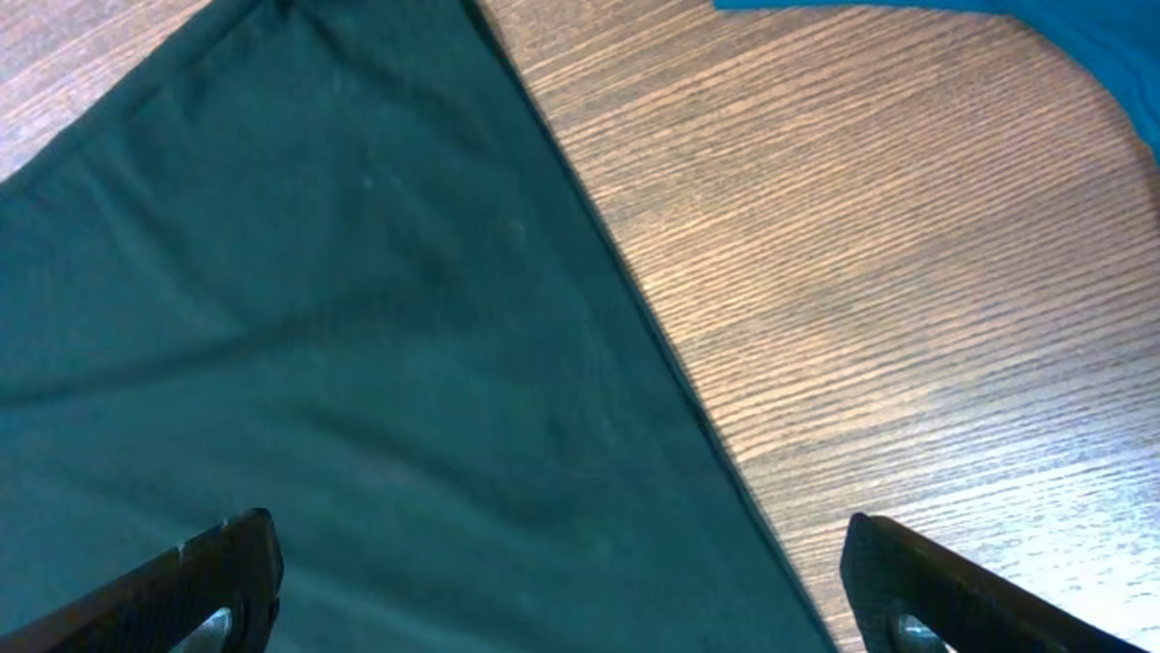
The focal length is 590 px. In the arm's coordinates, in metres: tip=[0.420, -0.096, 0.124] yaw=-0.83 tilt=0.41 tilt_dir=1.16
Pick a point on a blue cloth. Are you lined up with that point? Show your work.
Blue cloth: at (1106, 33)
Going straight down, the gripper lands at: (637, 396)
Offset right in the image: about 0.145 m
Offset up in the image: about 0.120 m
Image right, in the arm's axes = (cos(yaw), sin(yaw)) = (cos(-0.83), sin(-0.83)) = (0.675, -0.738)
Image up, in the arm's axes = (-sin(yaw), cos(yaw)) = (0.738, 0.675)
Move = offset right * image right + offset up * image up = 0.145 * (0.675, -0.738) + 0.120 * (0.738, 0.675) = (0.186, -0.026) m
Goal = tip + move = (0.420, -0.096) + (0.186, -0.026) = (0.606, -0.122) m
Length of the move = sqrt(0.186^2 + (-0.026)^2) = 0.188 m
Lined up (within 0.02 m)? 0.188 >= 0.02, so no
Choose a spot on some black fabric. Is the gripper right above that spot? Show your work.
Black fabric: at (332, 332)
Going straight down, the gripper lands at: (637, 396)
Offset right in the image: about -0.131 m
Offset up in the image: about 0.022 m
Image right, in the arm's axes = (cos(yaw), sin(yaw)) = (cos(-0.83), sin(-0.83)) = (0.675, -0.738)
Image up, in the arm's axes = (-sin(yaw), cos(yaw)) = (0.738, 0.675)
Move = offset right * image right + offset up * image up = -0.131 * (0.675, -0.738) + 0.022 * (0.738, 0.675) = (-0.072, 0.112) m
Goal = tip + move = (0.420, -0.096) + (-0.072, 0.112) = (0.348, 0.016) m
Length of the move = sqrt((-0.072)^2 + 0.112^2) = 0.133 m
Lined up (within 0.02 m)? 0.133 >= 0.02, so no
